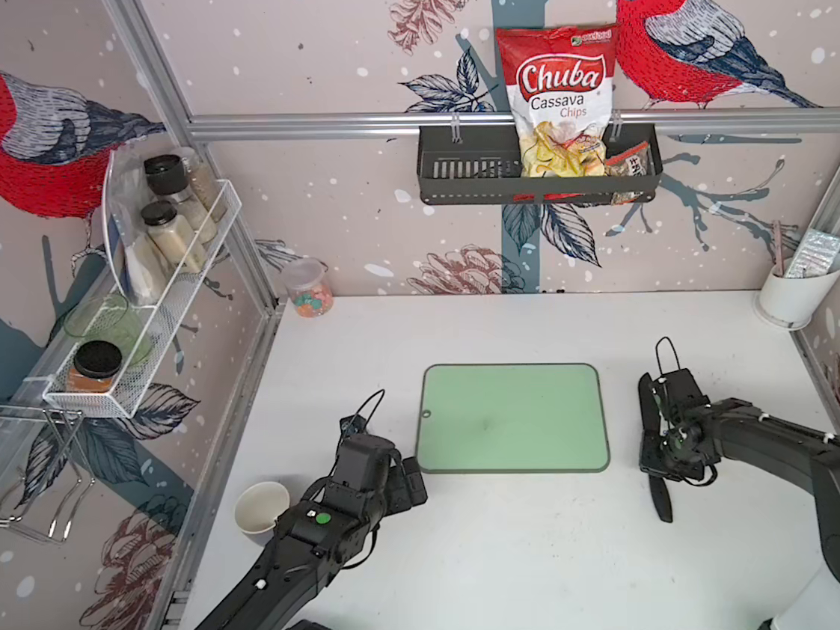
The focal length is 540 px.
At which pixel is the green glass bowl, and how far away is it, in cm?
(105, 318), 71.6 cm
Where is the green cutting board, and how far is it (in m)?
(473, 417), 1.010 m
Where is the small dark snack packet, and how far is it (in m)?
(635, 162), 0.870 m
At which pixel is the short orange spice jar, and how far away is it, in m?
(95, 364), 0.600 m
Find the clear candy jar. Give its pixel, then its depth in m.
(310, 292), 1.189 m
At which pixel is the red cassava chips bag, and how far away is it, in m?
(559, 79), 0.805 m
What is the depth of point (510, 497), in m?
0.92
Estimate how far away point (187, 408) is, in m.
0.98
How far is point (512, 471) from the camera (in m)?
0.94
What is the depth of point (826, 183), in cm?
106.9
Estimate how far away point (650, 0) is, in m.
0.83
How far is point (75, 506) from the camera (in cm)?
63.7
